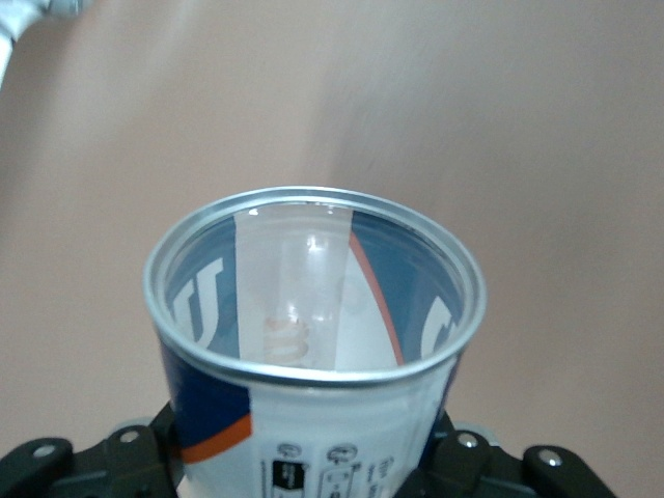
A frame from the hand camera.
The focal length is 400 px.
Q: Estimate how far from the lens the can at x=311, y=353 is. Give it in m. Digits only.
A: 0.168
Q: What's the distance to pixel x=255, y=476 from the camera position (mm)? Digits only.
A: 97
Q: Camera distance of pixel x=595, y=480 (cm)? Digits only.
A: 9.3
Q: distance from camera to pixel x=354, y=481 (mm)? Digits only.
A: 98
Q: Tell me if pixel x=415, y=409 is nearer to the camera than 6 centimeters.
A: no
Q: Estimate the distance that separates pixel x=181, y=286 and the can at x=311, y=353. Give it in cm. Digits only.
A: 6.4
